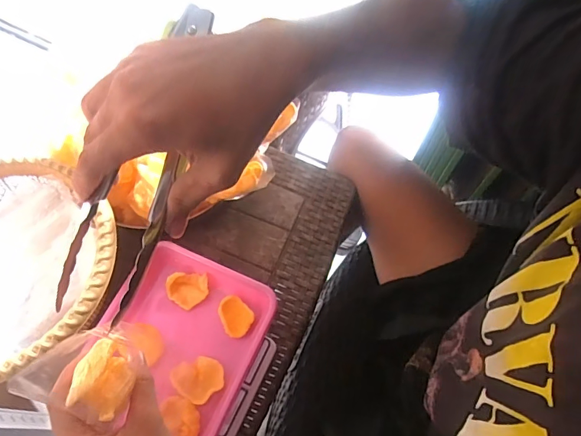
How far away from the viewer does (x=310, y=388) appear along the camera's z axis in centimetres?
62.3

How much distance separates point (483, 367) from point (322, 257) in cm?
25.6

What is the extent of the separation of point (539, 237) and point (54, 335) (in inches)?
17.80

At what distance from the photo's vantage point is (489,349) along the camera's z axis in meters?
0.374

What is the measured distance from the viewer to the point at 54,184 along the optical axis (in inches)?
20.09

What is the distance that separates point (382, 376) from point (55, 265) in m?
0.454

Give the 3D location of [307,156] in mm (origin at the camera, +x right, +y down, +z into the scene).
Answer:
(45, -176, 1239)

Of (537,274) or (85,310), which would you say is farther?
(85,310)

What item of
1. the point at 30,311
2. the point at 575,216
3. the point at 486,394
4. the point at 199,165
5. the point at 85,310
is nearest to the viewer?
the point at 199,165

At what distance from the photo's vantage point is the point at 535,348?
29.7 cm

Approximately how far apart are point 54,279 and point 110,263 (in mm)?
124

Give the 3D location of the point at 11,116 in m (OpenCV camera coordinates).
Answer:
(-1.057, -0.384, 1.506)

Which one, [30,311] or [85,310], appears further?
[30,311]

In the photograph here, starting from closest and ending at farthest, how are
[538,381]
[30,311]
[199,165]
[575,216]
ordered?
[199,165]
[538,381]
[575,216]
[30,311]

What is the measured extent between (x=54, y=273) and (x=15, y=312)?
67mm

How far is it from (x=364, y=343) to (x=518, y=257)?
285 millimetres

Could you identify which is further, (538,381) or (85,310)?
(85,310)

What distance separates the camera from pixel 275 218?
0.617 meters

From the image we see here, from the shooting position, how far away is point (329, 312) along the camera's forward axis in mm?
687

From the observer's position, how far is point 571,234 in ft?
1.002

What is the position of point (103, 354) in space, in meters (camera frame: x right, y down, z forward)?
(-0.136, 0.099, 0.291)

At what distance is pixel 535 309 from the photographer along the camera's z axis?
0.316 m

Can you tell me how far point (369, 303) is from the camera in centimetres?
65.2
